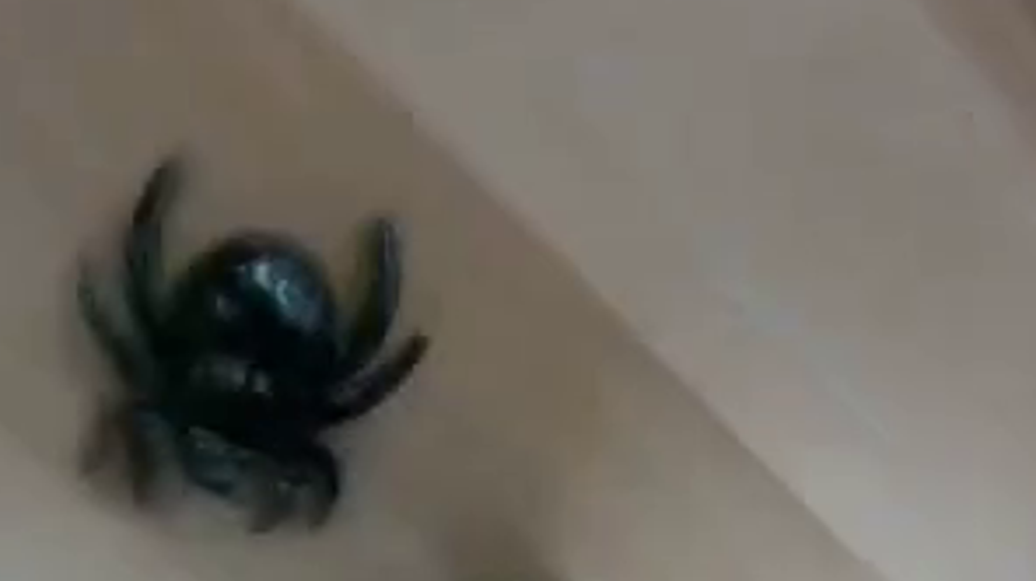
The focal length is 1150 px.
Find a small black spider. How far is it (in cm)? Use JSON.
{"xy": [239, 358], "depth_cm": 9.6}
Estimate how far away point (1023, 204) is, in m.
0.09
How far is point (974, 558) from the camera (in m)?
0.11
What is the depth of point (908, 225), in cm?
9.4
